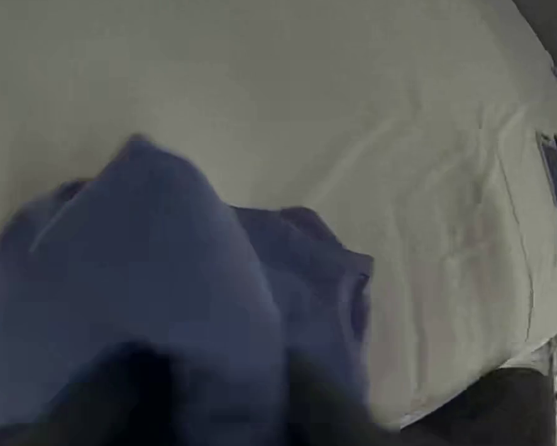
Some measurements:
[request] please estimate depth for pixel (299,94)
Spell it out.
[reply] thirty-one centimetres
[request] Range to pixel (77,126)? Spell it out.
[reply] twenty-one centimetres
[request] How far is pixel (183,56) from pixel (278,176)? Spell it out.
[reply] thirteen centimetres
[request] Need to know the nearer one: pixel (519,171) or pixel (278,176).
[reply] pixel (278,176)
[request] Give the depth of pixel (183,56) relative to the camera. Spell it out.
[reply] twenty-seven centimetres
